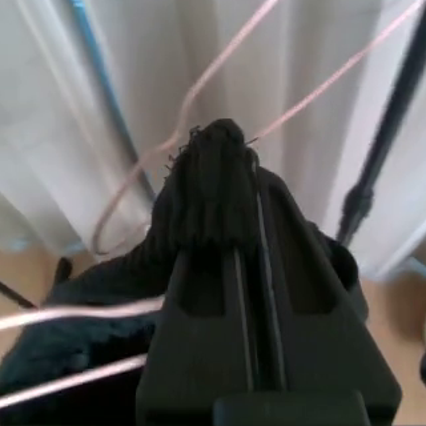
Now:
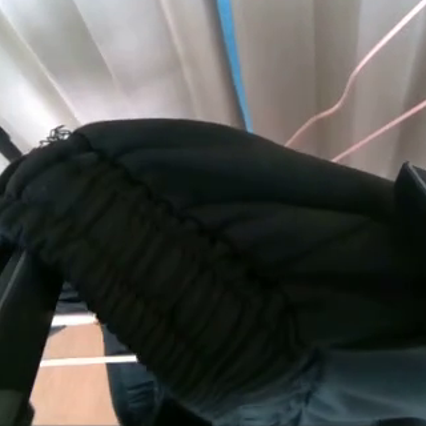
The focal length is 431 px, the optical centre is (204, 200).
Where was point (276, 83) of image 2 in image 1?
[156, 104]
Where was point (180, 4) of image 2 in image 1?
[44, 29]
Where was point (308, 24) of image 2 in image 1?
[179, 45]
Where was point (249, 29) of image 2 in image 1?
[119, 53]
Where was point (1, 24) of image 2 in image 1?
out of view
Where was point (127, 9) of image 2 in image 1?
out of view
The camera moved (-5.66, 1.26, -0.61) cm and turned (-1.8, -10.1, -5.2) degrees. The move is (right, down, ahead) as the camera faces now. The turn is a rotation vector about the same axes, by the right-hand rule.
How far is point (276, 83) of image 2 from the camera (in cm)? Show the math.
In image 1: (156, 104)
Lens distortion: small
Corrected for the turn = (156, 104) rotated by (1.8, 10.1, 5.2) degrees = (242, 89)
Shift in x = 242 - 276 = -34 px
Pixels from centre = 242 - 204 = 38 px
Depth = (focal length * move right - pixels from centre * move ahead) / shift = (431 * (-5.66) - 38 * (-0.61)) / (-34) = (-2439.46 - (-23.18)) / (-34) = -2416.28 / (-34) = 71.1 cm
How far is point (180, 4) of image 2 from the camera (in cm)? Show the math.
In image 1: (44, 29)
Lens distortion: small
Corrected for the turn = (44, 29) rotated by (1.8, 10.1, 5.2) degrees = (140, 11)
Shift in x = 140 - 180 = -40 px
Pixels from centre = 140 - 204 = -64 px
Depth = (focal length * move right - pixels from centre * move ahead) / shift = (431 * (-5.66) - (-64) * (-0.61)) / (-40) = (-2439.46 - 39.04) / (-40) = -2478.5 / (-40) = 62.0 cm
